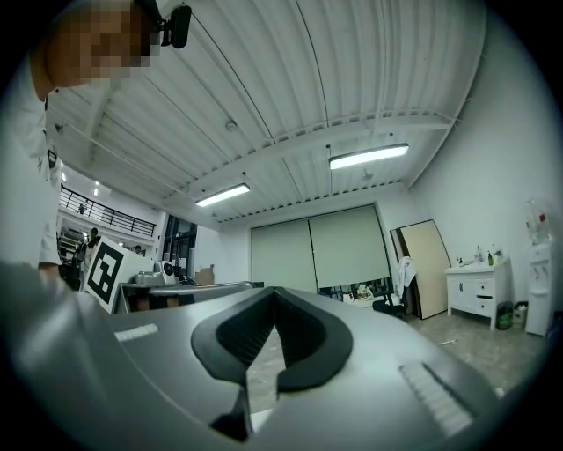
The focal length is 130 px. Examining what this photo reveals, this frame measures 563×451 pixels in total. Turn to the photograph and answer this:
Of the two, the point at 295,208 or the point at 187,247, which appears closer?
the point at 295,208

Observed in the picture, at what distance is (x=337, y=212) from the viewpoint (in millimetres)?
3408

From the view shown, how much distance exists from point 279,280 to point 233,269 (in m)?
1.534

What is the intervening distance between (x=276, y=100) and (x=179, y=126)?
1239mm

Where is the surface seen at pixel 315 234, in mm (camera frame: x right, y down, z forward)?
(995, 309, 3463)

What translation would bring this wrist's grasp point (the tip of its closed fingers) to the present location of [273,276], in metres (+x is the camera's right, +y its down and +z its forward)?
(-0.124, 1.415, 3.442)

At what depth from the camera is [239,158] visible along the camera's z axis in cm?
193.4

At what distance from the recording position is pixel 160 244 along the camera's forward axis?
16.847 feet

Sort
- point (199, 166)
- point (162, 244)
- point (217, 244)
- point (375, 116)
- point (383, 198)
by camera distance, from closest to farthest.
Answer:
point (375, 116), point (199, 166), point (383, 198), point (217, 244), point (162, 244)

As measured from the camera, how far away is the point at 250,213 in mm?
3980

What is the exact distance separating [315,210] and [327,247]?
0.986m

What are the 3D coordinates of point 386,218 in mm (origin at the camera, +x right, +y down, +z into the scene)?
(2572, -100, 2650)

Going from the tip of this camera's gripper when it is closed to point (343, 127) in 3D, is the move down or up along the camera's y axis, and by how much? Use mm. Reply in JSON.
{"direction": "up", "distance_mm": 1292}

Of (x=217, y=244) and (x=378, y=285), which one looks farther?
(x=217, y=244)

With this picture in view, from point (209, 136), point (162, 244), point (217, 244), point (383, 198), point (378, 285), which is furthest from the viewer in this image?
point (162, 244)

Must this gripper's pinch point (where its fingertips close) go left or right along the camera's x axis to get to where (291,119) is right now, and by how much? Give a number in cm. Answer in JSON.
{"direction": "right", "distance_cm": 17.6}

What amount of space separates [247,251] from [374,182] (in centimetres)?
392.1

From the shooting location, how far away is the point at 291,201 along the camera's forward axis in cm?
343.5

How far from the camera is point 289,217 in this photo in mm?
3656

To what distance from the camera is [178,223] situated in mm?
5470

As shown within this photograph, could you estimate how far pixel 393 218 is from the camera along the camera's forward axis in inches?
101.49

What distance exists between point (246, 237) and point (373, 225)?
3.611 meters

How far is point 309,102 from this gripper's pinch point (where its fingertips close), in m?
1.824

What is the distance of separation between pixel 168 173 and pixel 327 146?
2.784m

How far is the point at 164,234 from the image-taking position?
17.610 feet

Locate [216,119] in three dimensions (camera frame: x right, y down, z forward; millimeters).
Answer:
(-736, -1253, 1292)

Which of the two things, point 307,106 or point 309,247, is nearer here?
point 307,106
